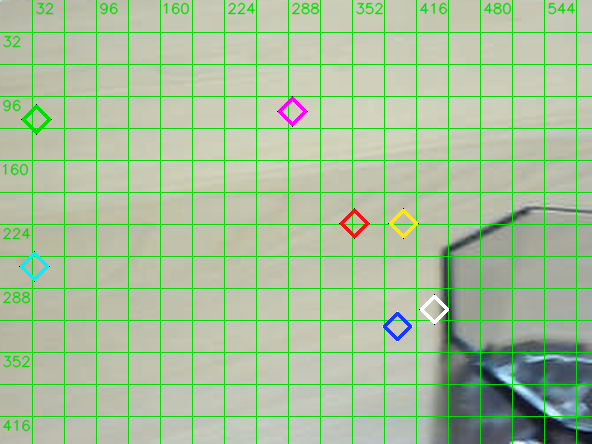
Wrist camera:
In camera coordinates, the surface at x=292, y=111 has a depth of 48.7 cm.
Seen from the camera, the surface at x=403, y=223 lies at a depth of 38.5 cm.
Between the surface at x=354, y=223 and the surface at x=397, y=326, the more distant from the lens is the surface at x=354, y=223.
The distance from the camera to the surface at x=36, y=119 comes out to 47.9 cm.
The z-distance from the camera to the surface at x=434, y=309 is 33.3 cm.
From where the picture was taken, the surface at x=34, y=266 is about 36.0 cm away.
